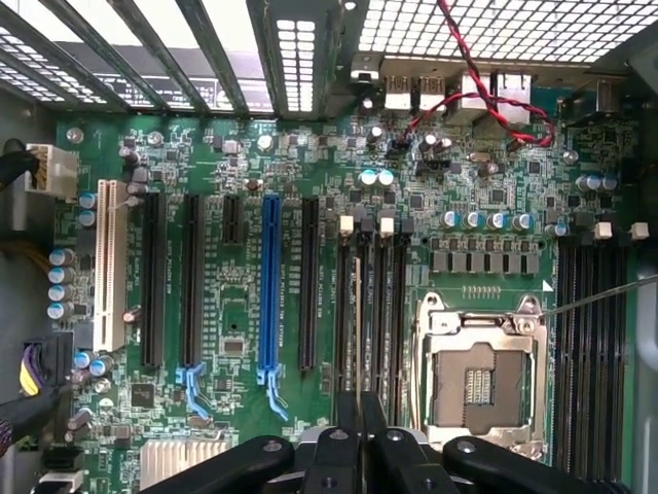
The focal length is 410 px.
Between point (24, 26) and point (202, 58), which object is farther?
point (202, 58)

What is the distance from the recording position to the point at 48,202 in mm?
211

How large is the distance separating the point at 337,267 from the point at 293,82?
9.5cm

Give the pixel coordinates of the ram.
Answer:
(357, 341)

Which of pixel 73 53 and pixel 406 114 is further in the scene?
pixel 406 114

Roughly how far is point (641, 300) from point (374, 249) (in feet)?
0.512

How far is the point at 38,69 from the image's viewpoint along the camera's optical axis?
165 millimetres

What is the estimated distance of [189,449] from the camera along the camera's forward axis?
0.213 metres

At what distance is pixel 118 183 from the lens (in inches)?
7.91

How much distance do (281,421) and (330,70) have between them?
0.177 m

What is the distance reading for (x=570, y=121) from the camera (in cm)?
22.3

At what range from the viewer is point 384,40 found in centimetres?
17.4

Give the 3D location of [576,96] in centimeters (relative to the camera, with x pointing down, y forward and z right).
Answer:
(-8.4, 21.6, 13.4)

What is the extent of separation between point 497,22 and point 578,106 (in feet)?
0.297

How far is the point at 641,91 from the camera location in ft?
0.701

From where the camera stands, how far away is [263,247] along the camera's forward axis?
21.0cm

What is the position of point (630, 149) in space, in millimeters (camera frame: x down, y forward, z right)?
(-59, 230, 174)

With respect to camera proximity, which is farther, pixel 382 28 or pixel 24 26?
pixel 382 28
